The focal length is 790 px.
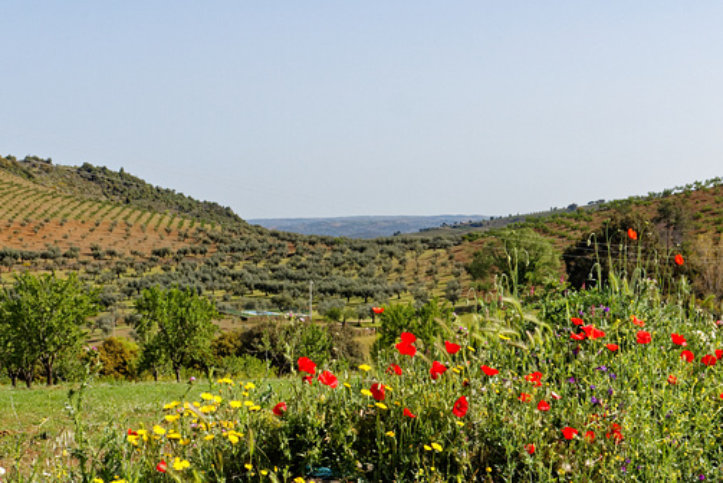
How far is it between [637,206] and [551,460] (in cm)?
6928

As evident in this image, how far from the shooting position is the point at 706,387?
4141 mm

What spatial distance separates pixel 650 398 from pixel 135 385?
53.6 feet

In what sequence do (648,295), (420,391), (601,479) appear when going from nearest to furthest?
(601,479)
(420,391)
(648,295)

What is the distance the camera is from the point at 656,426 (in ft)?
11.7

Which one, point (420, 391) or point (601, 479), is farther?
point (420, 391)

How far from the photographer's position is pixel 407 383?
4.22 metres

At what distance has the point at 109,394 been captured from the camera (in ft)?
52.0

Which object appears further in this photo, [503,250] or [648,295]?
[503,250]

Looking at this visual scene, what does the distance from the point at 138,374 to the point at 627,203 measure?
53.6 metres

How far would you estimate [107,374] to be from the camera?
103 feet

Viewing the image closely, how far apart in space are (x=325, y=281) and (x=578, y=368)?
6297 centimetres

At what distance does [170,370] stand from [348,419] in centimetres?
2978

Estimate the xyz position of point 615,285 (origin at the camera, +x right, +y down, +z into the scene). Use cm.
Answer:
(157, 29, 504)

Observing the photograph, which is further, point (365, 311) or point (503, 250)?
point (365, 311)

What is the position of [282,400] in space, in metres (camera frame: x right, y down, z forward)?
(-0.44, 0.88, 4.29)

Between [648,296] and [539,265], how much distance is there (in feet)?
2.62

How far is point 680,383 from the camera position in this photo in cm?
412

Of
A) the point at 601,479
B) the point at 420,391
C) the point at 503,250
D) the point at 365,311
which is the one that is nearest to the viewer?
the point at 601,479

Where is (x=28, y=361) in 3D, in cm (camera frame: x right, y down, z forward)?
(-1283, 462, 2945)

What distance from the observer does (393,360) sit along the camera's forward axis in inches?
197

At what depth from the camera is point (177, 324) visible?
1284 inches

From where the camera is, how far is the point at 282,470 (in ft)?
11.9
